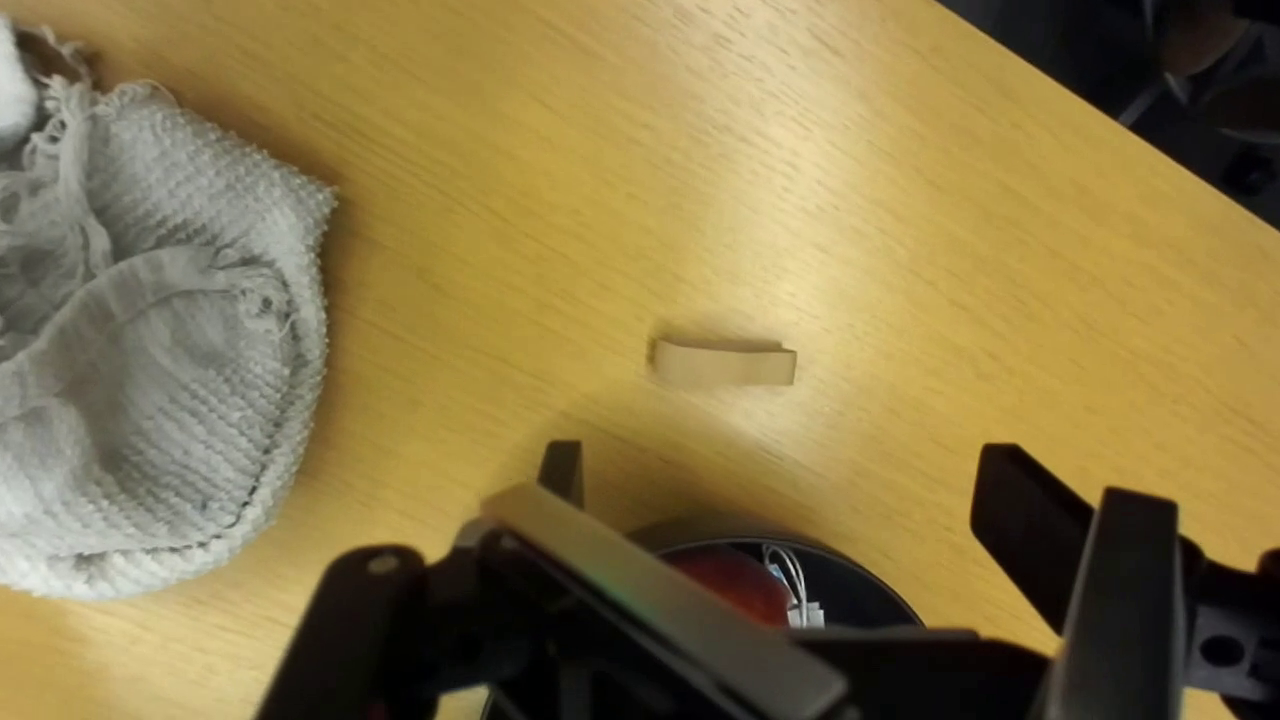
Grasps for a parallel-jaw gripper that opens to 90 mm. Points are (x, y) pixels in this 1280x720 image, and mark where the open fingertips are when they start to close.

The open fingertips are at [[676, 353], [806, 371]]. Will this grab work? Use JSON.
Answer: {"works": false, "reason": "finger_hits_object"}

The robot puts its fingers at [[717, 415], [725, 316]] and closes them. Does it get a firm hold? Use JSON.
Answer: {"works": true}

